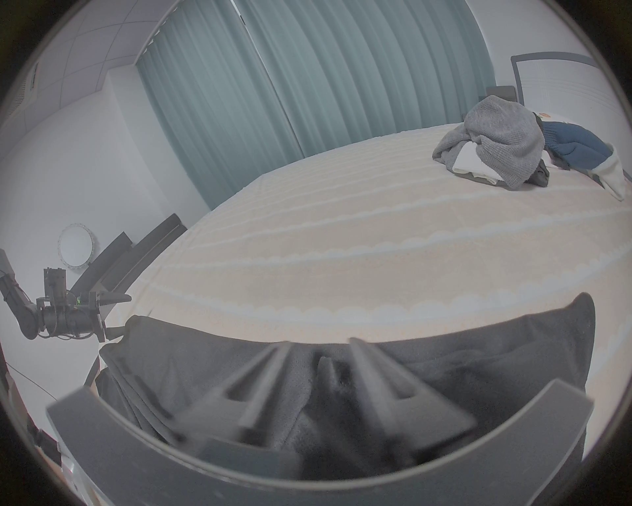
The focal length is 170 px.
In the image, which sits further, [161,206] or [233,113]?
[161,206]

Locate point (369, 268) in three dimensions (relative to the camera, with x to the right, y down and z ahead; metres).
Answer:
(0.050, 0.014, 0.154)

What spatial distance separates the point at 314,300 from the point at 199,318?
16.2 cm

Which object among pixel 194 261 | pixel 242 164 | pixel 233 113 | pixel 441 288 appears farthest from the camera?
pixel 242 164

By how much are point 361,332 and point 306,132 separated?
1.527 metres

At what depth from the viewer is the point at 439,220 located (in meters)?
0.164

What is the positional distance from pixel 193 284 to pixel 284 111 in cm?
149.6

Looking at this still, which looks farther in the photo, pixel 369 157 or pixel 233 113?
pixel 233 113

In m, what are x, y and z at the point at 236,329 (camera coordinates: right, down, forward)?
(-0.080, 0.077, 0.155)

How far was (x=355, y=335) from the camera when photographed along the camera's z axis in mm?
112

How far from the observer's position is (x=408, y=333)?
98 mm

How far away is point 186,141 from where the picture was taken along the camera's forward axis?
1496mm

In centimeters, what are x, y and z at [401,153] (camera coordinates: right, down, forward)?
(24.9, -29.2, 42.3)

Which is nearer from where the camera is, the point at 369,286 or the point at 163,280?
the point at 369,286

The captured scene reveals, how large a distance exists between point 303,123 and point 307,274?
146.3 centimetres

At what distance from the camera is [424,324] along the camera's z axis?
0.098 metres

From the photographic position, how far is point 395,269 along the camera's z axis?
0.142 metres

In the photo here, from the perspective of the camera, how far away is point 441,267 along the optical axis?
0.123 metres

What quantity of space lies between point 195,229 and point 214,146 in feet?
4.689

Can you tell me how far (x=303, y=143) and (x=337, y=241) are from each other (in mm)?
1423

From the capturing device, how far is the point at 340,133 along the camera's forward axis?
1161 millimetres

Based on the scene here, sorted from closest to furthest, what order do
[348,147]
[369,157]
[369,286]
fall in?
[369,286] < [369,157] < [348,147]

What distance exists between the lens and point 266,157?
4.797 ft
